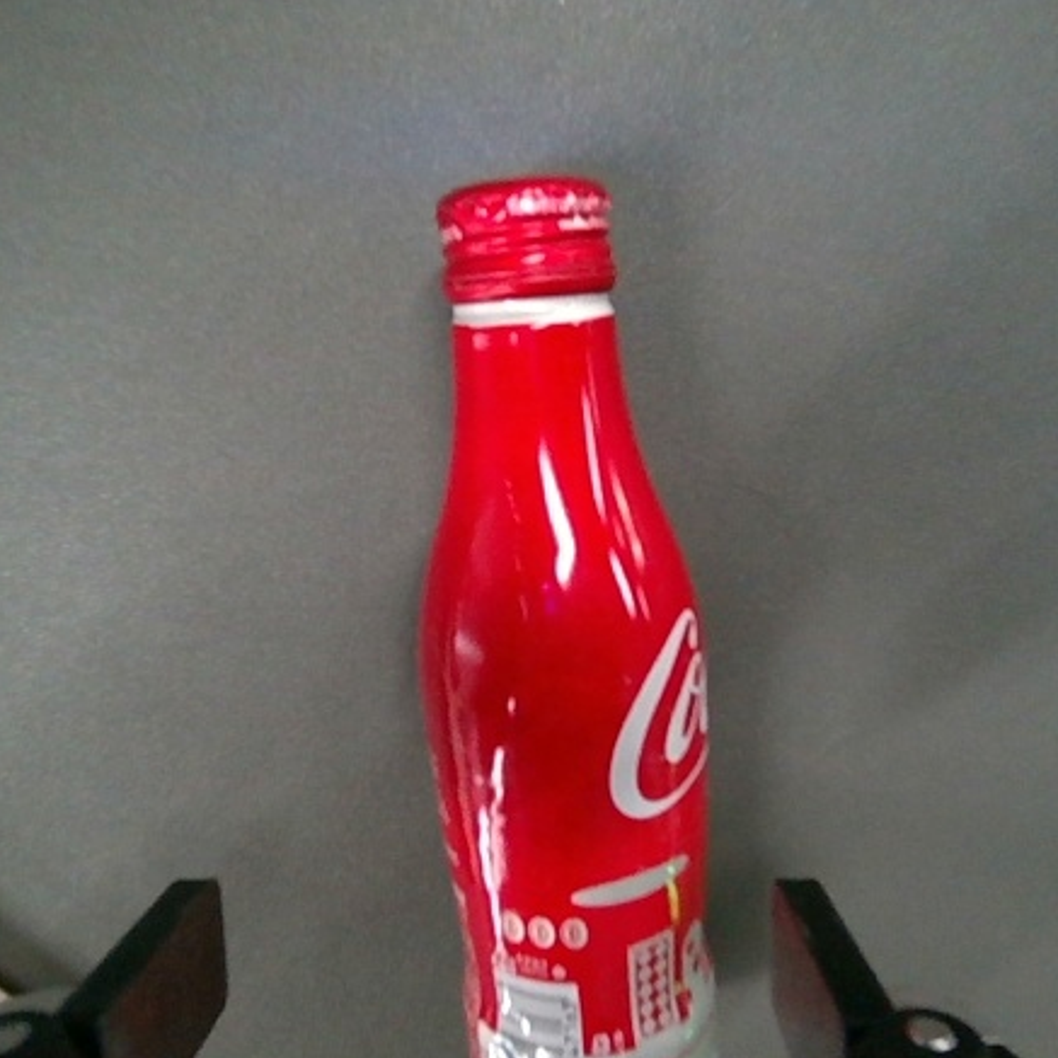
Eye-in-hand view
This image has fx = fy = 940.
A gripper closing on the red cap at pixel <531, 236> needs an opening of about 1.7cm.
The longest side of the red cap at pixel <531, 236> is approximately 2.5cm.
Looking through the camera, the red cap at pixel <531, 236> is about 13.9cm away.
